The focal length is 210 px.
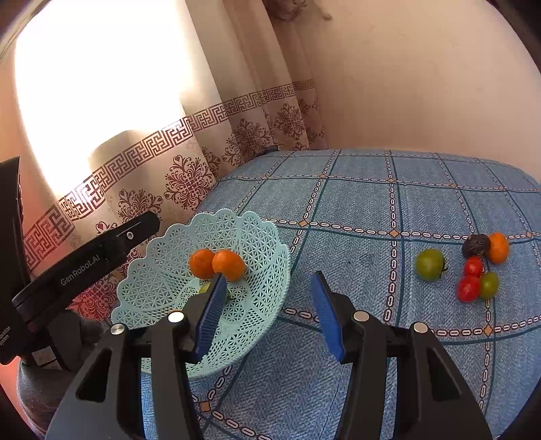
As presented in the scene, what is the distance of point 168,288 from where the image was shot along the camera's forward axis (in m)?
0.249

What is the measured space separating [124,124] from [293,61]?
84.0 centimetres

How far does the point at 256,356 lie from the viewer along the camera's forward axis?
165mm

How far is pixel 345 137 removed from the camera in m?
0.991

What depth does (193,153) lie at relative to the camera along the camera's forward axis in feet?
1.368

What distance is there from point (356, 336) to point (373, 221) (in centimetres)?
22.4

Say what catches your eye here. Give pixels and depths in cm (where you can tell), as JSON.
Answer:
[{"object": "green tomato", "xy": [430, 264], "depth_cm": 15.7}, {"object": "pale green lattice basket", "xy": [267, 270], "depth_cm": 21.9}, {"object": "orange", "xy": [499, 248]}, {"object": "plain wall", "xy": [423, 74]}, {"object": "small green fruit", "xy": [489, 285]}, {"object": "dark wrinkled fruit", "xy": [476, 244]}]

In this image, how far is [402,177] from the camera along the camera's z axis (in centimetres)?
31.0

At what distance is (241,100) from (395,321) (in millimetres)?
620

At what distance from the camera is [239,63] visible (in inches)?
18.19

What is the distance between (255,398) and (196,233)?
8.71 inches

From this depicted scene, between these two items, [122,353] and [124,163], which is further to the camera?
[124,163]

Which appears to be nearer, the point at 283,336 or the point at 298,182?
the point at 283,336

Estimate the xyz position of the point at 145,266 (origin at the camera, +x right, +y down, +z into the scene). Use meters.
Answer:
(-0.167, 0.059, 0.245)

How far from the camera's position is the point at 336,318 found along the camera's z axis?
0.075 m

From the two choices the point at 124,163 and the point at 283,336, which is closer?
the point at 283,336

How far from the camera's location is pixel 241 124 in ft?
1.905

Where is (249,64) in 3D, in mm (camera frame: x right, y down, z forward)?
(-58, -482, 498)
